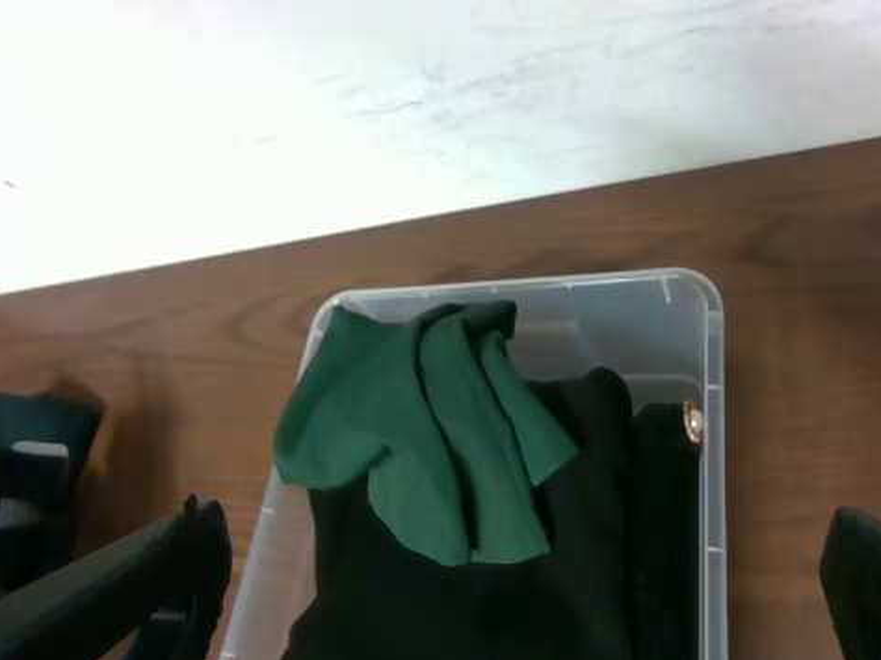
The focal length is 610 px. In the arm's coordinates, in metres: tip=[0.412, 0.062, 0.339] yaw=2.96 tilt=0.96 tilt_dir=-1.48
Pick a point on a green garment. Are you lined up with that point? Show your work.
Green garment: pixel (415, 409)
Where the gripper would land if lowered straight down: (698, 617)
Error right in the image ≈ -0.132 m
Error up in the image ≈ 0.102 m
Image right, in the arm's axes = (cos(yaw), sin(yaw)) = (cos(2.96), sin(2.96)) = (-0.984, 0.181)
Image up, in the arm's axes = (-sin(yaw), cos(yaw)) = (-0.181, -0.984)
Move = error right × image right + error up × image up = -0.132 × (-0.984, 0.181) + 0.102 × (-0.181, -0.984) = (0.111, -0.124) m
Goal = tip + move = (0.412, 0.062) + (0.111, -0.124) = (0.523, -0.062) m
Distance to move = √(0.111² + (-0.124)²) = 0.166 m
Lined up (within 0.02 m)? 0.166 ≥ 0.02, so no
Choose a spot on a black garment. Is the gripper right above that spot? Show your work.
Black garment: pixel (664, 508)
Where the gripper would land if lowered straight down: (698, 617)
Error right in the image ≈ -0.012 m
Error up in the image ≈ 0.052 m
Image right, in the arm's axes = (cos(yaw), sin(yaw)) = (cos(2.96), sin(2.96)) = (-0.984, 0.181)
Image up, in the arm's axes = (-sin(yaw), cos(yaw)) = (-0.181, -0.984)
Move = error right × image right + error up × image up = -0.012 × (-0.984, 0.181) + 0.052 × (-0.181, -0.984) = (0.002, -0.053) m
Goal = tip + move = (0.412, 0.062) + (0.002, -0.053) = (0.414, 0.009) m
Distance to move = √(0.002² + (-0.053)²) = 0.053 m
Lined up (within 0.02 m)? 0.053 ≥ 0.02, so no
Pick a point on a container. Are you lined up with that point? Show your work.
Container: pixel (631, 322)
Where the gripper would land if lowered straight down: (698, 617)
Error right in the image ≈ -0.024 m
Error up in the image ≈ 0.177 m
Image right, in the arm's axes = (cos(yaw), sin(yaw)) = (cos(2.96), sin(2.96)) = (-0.984, 0.181)
Image up, in the arm's axes = (-sin(yaw), cos(yaw)) = (-0.181, -0.984)
Move = error right × image right + error up × image up = -0.024 × (-0.984, 0.181) + 0.177 × (-0.181, -0.984) = (-0.008, -0.179) m
Goal = tip + move = (0.412, 0.062) + (-0.008, -0.179) = (0.404, -0.117) m
Distance to move = √((-0.008)² + (-0.179)²) = 0.179 m
Lined up (within 0.02 m)? 0.179 ≥ 0.02, so no
